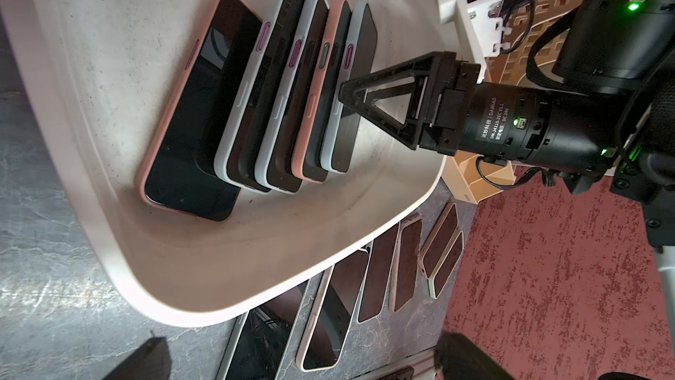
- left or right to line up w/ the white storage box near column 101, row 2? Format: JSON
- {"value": "left"}
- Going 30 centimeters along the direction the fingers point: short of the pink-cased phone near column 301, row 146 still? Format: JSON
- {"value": false}
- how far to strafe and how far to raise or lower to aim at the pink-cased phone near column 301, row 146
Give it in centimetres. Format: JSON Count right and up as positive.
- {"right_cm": -0.4, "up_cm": 0.9}
